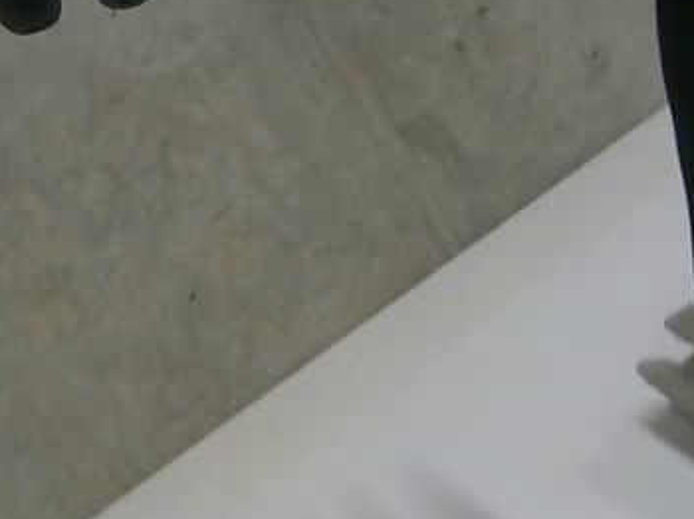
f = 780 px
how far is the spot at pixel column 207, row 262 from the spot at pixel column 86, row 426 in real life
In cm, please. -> 15.9 centimeters
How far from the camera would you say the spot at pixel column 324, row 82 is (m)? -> 0.649 meters
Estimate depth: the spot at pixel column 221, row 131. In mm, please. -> 629 millimeters
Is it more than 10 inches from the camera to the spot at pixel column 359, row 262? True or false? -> true
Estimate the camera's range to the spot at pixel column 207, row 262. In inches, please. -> 24.9 inches
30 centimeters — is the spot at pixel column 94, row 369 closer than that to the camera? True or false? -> false
